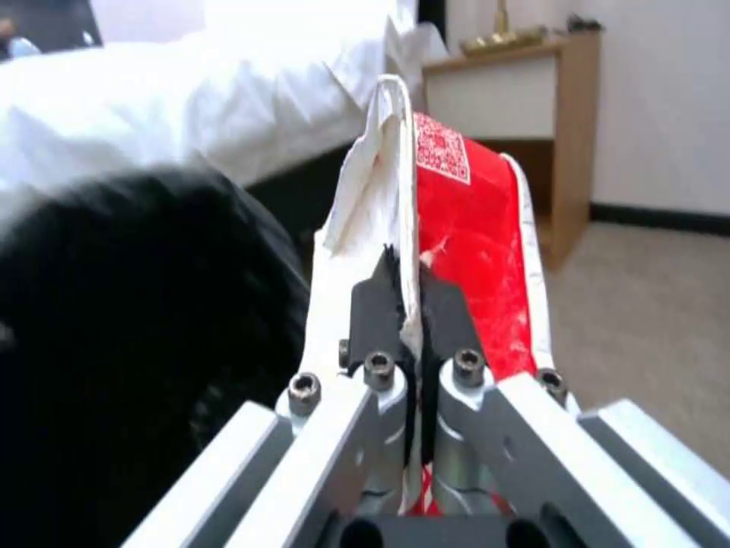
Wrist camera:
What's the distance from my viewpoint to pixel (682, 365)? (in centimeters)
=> Close to 68.7 centimeters.
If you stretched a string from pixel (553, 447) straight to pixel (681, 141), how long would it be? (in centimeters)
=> It comes to 127.9 centimeters.
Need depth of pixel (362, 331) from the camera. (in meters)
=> The camera is 0.104 meters from pixel (362, 331).
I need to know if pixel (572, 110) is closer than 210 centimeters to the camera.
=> yes
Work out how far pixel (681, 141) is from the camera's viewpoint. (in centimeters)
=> About 99.8 centimeters from the camera.
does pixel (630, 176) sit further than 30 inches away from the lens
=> yes
